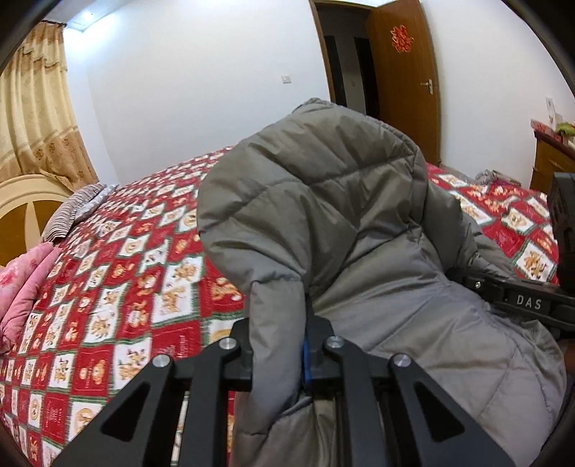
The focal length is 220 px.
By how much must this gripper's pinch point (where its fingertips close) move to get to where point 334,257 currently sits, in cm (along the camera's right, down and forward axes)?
(3.5, -2.7, 1.2)

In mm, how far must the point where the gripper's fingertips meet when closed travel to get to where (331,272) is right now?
41

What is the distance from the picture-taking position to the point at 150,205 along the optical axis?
2.260ft

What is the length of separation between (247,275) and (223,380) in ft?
0.159

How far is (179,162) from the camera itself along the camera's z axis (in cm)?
200.2

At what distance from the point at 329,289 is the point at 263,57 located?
93.96 inches

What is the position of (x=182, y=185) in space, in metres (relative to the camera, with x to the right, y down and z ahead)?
(-0.382, -0.236, 0.779)

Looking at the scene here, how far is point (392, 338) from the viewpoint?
12.7 cm

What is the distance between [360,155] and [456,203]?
10.9cm

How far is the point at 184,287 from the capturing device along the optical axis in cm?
32.2

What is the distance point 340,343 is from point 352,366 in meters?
0.014

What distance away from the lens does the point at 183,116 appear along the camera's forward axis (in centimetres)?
175.9

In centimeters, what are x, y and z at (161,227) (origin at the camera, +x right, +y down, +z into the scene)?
(-31.6, -4.8, 52.7)

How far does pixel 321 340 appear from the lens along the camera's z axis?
8.2 cm

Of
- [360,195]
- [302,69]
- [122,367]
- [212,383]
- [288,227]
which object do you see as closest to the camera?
[212,383]

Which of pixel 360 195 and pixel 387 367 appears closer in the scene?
pixel 387 367

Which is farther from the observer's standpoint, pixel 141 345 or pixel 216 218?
pixel 141 345

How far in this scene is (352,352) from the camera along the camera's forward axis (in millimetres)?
70

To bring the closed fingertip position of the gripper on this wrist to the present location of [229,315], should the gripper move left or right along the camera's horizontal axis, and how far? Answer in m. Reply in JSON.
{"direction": "left", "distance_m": 0.064}

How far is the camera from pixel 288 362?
0.078 m

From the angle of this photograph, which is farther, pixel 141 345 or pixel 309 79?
pixel 309 79

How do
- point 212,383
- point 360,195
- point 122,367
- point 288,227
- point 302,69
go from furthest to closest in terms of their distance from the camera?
point 302,69 → point 122,367 → point 360,195 → point 288,227 → point 212,383

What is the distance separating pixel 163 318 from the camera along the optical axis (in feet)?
0.918

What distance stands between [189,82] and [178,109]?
301 mm

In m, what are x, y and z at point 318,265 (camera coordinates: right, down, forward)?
(0.023, 0.012, 0.136)

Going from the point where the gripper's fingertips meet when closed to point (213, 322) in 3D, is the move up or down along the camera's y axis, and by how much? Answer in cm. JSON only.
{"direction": "down", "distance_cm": 6.3}

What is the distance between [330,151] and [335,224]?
48mm
